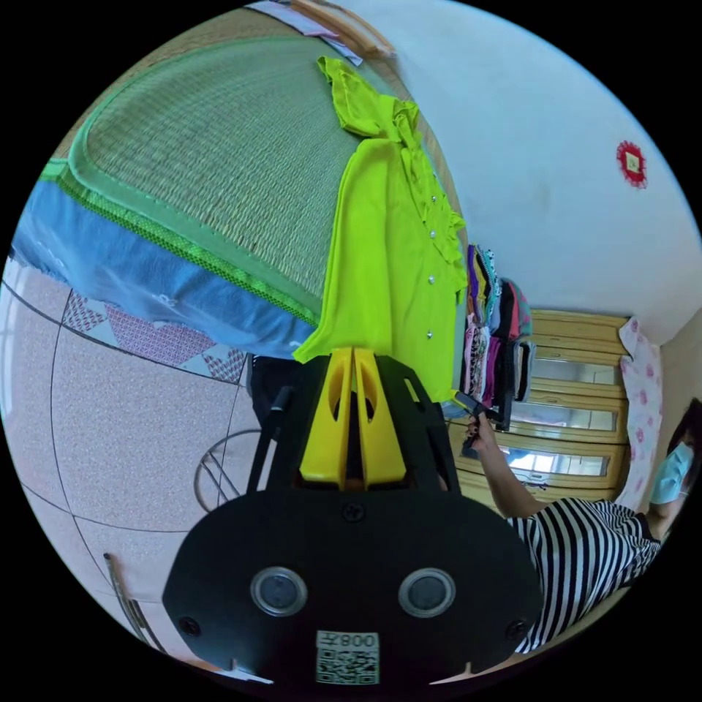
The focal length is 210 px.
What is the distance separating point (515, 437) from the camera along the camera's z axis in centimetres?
138.0

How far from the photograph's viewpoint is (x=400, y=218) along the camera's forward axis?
32.2cm

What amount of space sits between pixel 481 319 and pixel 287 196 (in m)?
1.381

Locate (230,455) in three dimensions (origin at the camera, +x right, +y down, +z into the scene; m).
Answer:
(-0.515, 0.410, 0.717)

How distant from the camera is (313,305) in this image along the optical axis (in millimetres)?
179

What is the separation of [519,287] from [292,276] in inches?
76.13

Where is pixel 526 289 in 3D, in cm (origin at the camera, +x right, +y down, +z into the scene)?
(145.4, -56.6, 132.4)

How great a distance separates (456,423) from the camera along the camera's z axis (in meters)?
1.686

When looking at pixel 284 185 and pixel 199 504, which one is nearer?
pixel 284 185

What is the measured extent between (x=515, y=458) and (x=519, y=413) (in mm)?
405

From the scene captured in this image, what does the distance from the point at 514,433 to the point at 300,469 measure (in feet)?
6.678

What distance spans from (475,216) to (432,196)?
2.494 feet

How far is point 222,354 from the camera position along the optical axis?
67.8cm

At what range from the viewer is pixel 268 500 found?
0.157ft

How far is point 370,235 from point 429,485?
24.8 cm

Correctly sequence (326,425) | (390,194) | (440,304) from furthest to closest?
1. (440,304)
2. (390,194)
3. (326,425)

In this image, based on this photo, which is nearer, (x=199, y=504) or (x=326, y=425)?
(x=326, y=425)

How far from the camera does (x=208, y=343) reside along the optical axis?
2.059ft

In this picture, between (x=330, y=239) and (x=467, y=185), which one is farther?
(x=467, y=185)

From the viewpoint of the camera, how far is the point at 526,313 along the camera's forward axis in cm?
121.0

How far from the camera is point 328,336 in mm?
191

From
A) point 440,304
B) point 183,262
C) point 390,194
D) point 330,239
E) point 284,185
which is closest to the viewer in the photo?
point 183,262

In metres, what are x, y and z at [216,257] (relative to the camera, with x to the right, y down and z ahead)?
(-0.089, -0.065, 0.108)
